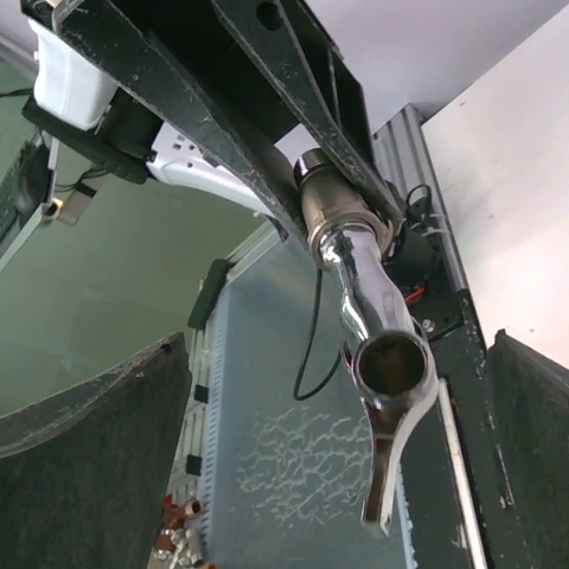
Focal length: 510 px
- How far apart sideways are the gripper tips and the shiny chrome angled tap at (x=394, y=373), and in what direction?
- 1.3 centimeters right
- Report the depth value at the shiny chrome angled tap at (x=394, y=373).
- 11.8 centimeters
